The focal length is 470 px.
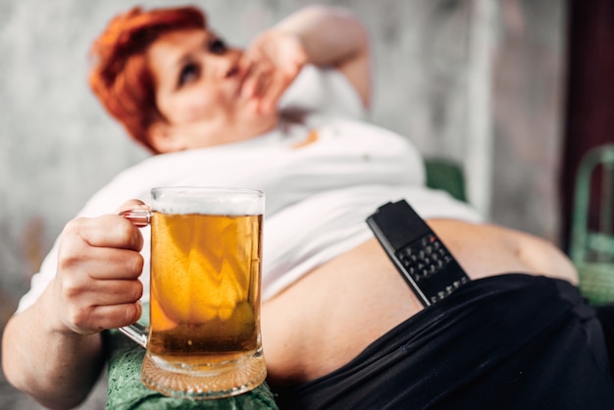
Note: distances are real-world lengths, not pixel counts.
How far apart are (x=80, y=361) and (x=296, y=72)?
756 mm

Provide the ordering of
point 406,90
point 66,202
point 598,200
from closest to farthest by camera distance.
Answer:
1. point 66,202
2. point 406,90
3. point 598,200

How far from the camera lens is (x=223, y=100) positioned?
1.05 m

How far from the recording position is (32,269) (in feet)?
5.26

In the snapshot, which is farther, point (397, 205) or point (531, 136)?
point (531, 136)

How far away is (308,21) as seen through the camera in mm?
1302

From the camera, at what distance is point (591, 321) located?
29.7 inches

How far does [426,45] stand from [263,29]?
2.55 ft

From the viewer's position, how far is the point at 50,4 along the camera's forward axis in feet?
5.25

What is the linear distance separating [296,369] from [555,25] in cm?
238

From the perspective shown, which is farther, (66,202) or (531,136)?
(531,136)

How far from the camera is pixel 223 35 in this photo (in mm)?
1845

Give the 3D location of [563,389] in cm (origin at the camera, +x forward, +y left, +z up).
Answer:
(61, -33, -24)

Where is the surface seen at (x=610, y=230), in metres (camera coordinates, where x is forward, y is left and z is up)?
(2.50, -1.62, -0.13)

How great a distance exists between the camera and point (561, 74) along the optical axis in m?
2.39

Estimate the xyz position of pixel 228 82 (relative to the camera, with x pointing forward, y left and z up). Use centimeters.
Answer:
(107, 18, 28)

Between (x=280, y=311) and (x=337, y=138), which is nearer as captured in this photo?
(x=280, y=311)

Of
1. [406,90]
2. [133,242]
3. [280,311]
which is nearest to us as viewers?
[133,242]

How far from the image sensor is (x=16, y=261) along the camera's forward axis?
62.4 inches

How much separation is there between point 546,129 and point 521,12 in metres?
0.59

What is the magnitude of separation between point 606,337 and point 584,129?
82.8 inches

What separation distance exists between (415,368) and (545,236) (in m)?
2.13

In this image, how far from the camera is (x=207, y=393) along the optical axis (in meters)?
0.46
